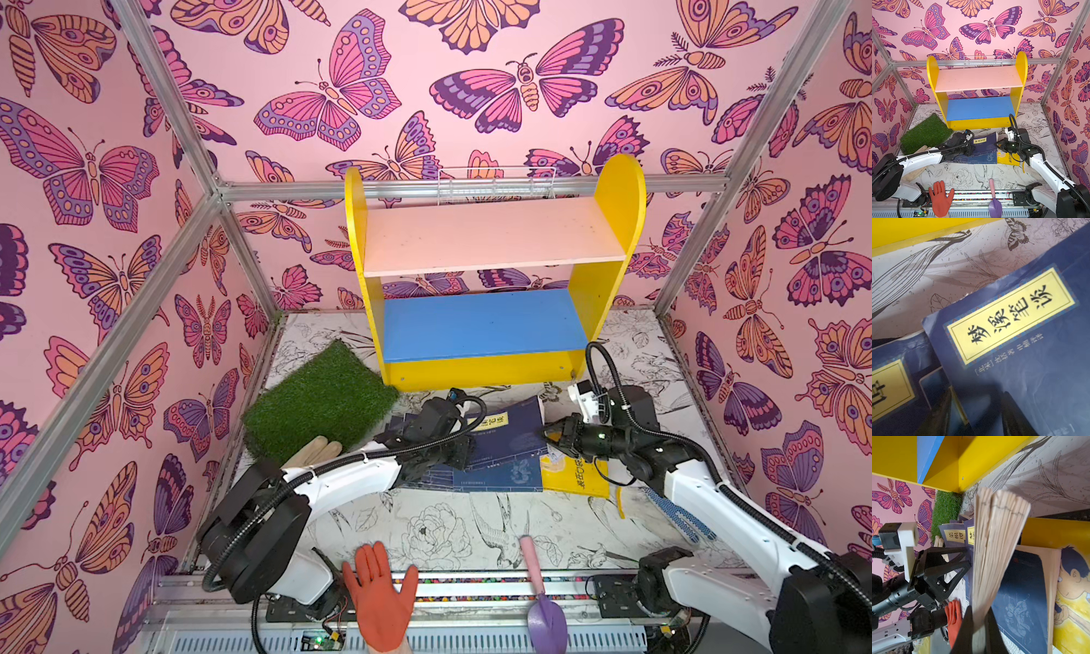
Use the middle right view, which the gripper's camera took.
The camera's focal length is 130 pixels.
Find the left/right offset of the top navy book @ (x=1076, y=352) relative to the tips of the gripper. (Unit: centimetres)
The TCP must translate sideways to align with the top navy book @ (x=1076, y=352), by 7.6 cm to the right.
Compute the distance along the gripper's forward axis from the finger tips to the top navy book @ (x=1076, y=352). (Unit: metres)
The along-axis distance from the fingertips to the top navy book @ (x=1076, y=352) works out to 0.013 m.
